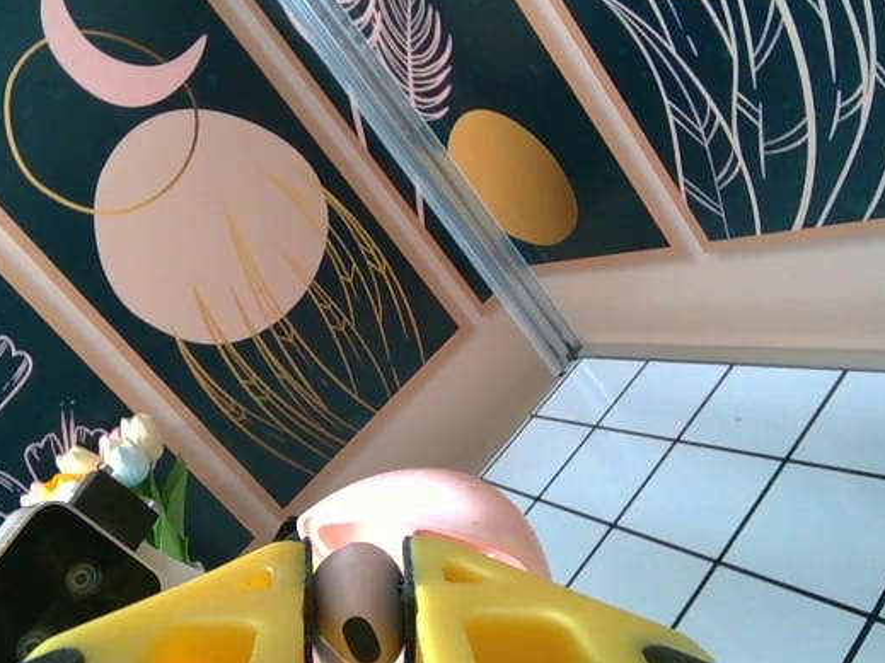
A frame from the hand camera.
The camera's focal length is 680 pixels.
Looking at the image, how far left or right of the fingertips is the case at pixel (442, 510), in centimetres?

1.3 cm right or so.

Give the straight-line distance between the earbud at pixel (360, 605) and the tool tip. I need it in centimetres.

Distance is 0.7 cm.

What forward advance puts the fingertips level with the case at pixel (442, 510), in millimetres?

About 16 mm, forward only.

